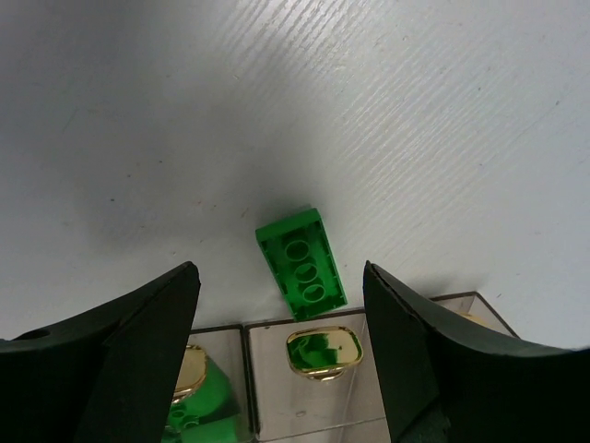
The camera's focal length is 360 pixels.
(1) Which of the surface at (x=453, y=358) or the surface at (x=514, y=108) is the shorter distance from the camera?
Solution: The surface at (x=453, y=358) is closer.
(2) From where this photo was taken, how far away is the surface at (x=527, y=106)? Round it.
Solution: It's 17 cm away.
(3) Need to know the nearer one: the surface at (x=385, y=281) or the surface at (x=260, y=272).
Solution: Should be the surface at (x=385, y=281).
